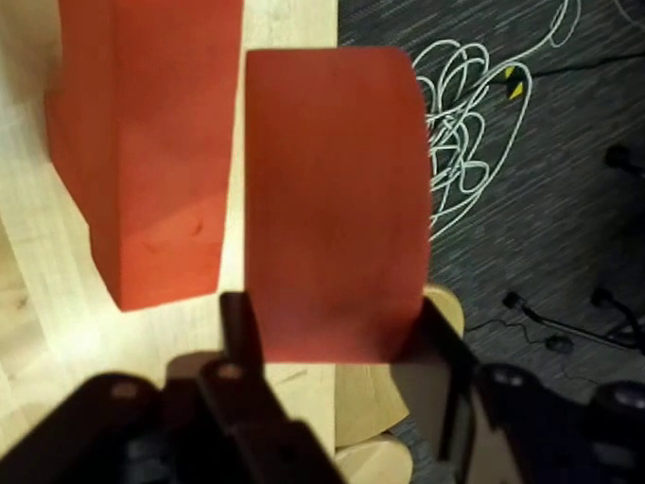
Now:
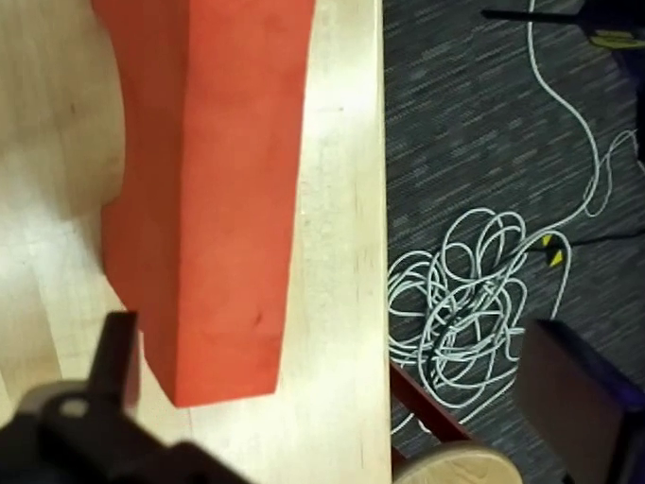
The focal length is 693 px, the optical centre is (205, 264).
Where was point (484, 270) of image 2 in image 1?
[445, 105]
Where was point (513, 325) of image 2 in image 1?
[468, 159]
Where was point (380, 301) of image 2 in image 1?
hidden
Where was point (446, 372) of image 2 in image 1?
hidden
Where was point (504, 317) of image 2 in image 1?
[461, 151]
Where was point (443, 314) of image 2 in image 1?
hidden
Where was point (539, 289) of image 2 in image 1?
[497, 122]
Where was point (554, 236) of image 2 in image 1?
[517, 68]
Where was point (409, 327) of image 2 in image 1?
hidden
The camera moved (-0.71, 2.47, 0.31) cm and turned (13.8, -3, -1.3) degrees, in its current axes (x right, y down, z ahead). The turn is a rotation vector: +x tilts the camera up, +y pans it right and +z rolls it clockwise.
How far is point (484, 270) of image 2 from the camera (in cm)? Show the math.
In image 1: (445, 105)
Lens distortion: small
Corrected for the turn = (445, 105) rotated by (-13.8, 3, 1.3) degrees = (482, 279)
Shift in y = 279 - 270 = 9 px, too small to triangulate
Estimated depth ≈ 192.6 cm
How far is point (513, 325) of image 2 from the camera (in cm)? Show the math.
In image 1: (468, 159)
Lens distortion: small
Corrected for the turn = (468, 159) rotated by (-13.8, 3, 1.3) degrees = (509, 333)
Shift in y = 333 - 325 = 8 px, too small to triangulate
Estimated depth ≈ 205.9 cm
